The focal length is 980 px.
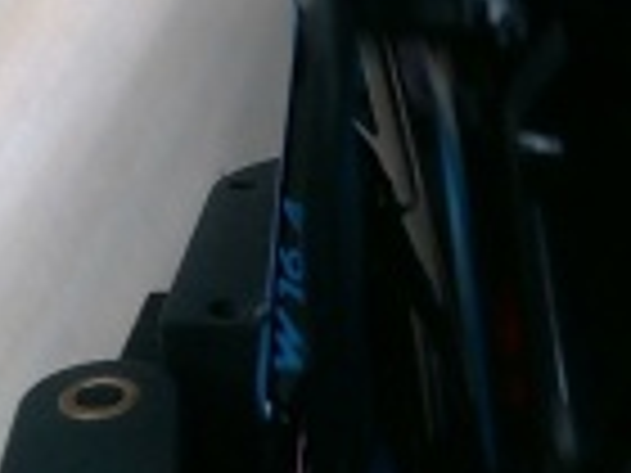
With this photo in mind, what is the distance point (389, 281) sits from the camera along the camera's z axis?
7.7 cm

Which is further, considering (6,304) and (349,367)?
(6,304)

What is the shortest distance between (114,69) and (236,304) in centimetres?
10.1

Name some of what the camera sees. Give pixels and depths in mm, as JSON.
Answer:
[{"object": "small black-and-blue toy car", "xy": [543, 191], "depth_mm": 71}]

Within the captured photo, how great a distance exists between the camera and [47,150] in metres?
0.161

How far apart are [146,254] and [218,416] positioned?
80 millimetres

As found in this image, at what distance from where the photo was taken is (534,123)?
71 mm

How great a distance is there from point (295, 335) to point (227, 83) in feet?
0.316

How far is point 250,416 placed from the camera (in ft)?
0.249

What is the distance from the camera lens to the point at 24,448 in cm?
6.8

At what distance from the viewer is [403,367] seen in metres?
0.077

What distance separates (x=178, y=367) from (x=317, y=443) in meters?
0.012

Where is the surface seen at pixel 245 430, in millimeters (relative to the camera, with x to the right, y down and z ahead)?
(-5, 15, 76)

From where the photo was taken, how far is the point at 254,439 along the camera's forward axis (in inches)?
3.00

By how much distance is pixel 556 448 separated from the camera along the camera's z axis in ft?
0.232

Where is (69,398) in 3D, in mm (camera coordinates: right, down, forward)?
(-18, 12, 73)

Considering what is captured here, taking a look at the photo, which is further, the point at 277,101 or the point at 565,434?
the point at 277,101
